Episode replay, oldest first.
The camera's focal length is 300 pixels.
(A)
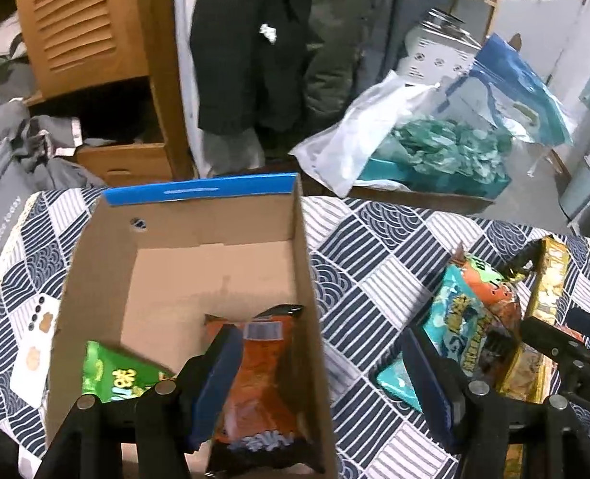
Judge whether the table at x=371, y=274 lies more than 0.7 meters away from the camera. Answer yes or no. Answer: no
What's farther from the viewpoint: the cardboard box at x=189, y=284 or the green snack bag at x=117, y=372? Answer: the cardboard box
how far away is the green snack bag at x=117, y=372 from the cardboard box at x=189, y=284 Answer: 0.143 meters
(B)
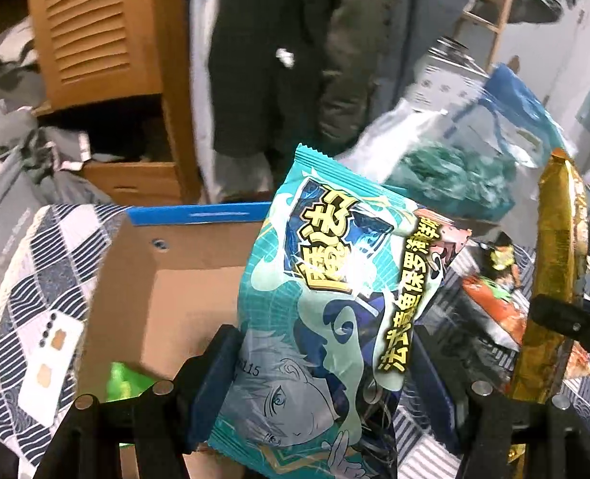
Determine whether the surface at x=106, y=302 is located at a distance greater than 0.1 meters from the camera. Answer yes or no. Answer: yes
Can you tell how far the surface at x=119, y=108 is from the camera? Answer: 0.712 meters
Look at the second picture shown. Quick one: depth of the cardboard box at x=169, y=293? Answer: 0.342 meters
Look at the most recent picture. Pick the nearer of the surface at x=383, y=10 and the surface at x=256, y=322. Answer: the surface at x=256, y=322
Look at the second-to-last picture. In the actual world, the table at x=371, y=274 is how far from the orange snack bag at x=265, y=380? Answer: 0.179 meters
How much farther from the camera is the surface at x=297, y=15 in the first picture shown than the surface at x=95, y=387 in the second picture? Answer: 0.200 meters
